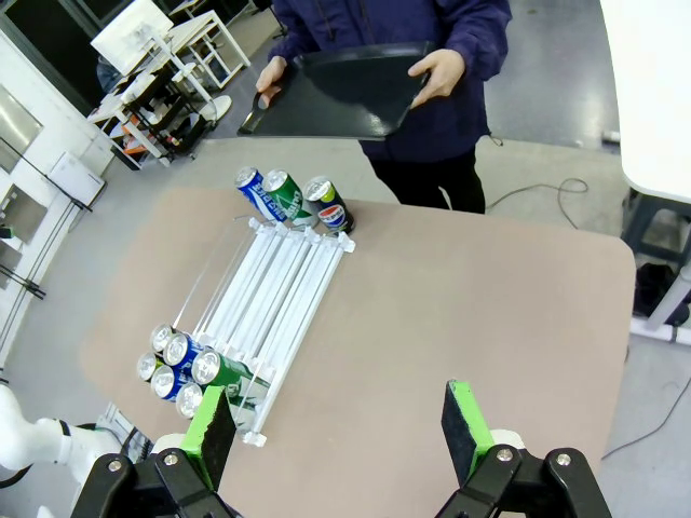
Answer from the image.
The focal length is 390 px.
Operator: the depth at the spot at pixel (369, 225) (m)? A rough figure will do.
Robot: Approx. 0.7 m
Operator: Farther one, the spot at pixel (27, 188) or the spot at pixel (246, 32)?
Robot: The spot at pixel (246, 32)
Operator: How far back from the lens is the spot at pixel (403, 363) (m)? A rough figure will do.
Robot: Approx. 0.6 m
